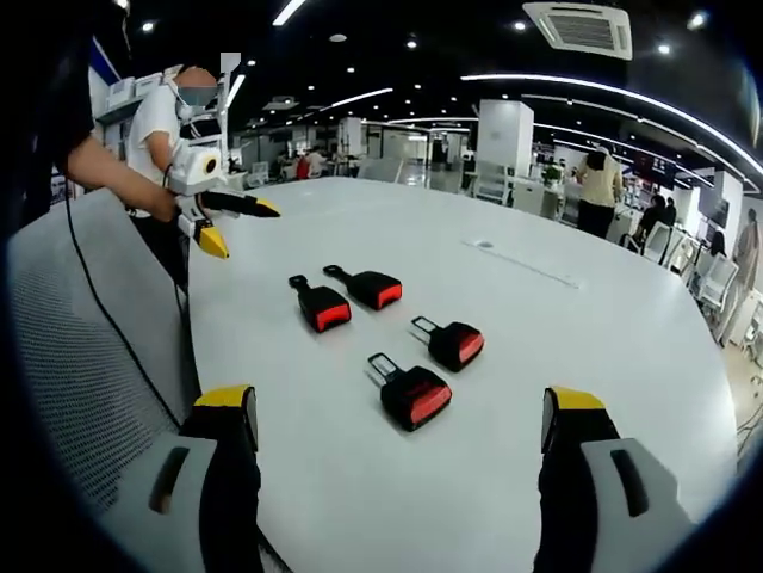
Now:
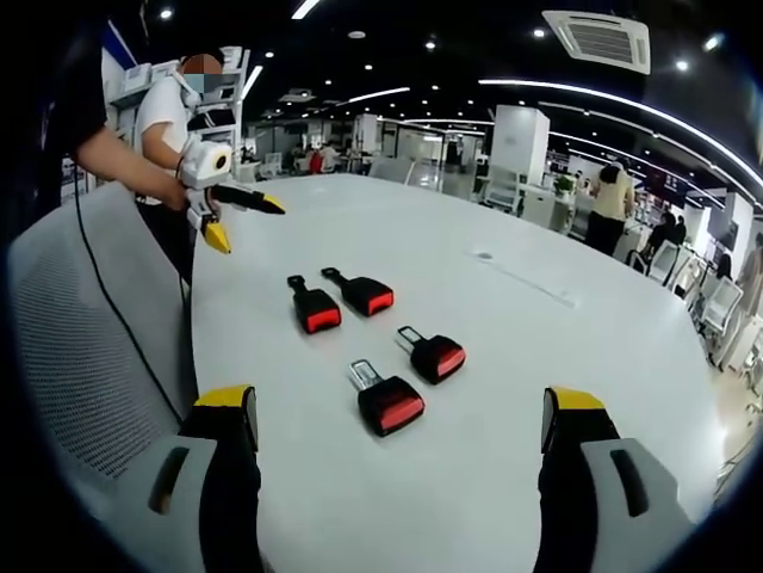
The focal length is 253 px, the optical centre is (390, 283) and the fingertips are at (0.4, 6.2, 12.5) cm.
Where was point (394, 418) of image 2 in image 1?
[423, 410]
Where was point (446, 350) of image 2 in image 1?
[465, 336]
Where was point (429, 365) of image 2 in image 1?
[449, 353]
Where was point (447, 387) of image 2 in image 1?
[470, 373]
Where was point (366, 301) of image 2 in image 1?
[375, 294]
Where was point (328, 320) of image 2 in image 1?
[337, 316]
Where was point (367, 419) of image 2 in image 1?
[392, 414]
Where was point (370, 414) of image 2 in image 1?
[397, 408]
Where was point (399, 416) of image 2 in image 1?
[428, 406]
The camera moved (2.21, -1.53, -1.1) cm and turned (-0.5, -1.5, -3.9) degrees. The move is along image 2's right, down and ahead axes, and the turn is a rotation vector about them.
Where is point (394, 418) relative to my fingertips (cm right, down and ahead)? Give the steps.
In image 1: (423, 410)
Lens distortion: too large to triangulate
Estimated depth ≈ 20.9 cm
Right of the camera ≈ 0.3 cm
Down from the camera ≈ 12.4 cm
From the fingertips = (right, down, depth) − fingertips = (0.3, 12.4, 20.9) − (0.4, 6.2, 12.5) = (-0.1, 6.2, 8.4) cm
Between the fingers? no
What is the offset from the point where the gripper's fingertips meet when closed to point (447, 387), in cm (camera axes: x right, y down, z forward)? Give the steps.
In image 1: (470, 373)
Lens distortion: small
With the camera's turn undone = (470, 373) rotated by (0.5, 1.5, 3.9) degrees = (471, 377)
Parallax in x = 471 − 447 = 24 px
Pixels from centre = 471 − 390 = 81 px
Depth = (focal length × move right − pixels from centre × move ahead) / parallax = (253 × 2.21 − 81 × (-1.1)) / 24 = (559.13 − (-89.1)) / 24 = 648.23 / 24 = 27.0 cm
Right of the camera ≈ 6.6 cm
Down from the camera ≈ 12.0 cm
From the fingertips = (right, down, depth) − fingertips = (6.6, 12.0, 27.0) − (0.4, 6.2, 12.5) = (6.2, 5.8, 14.5) cm
Between the fingers? no
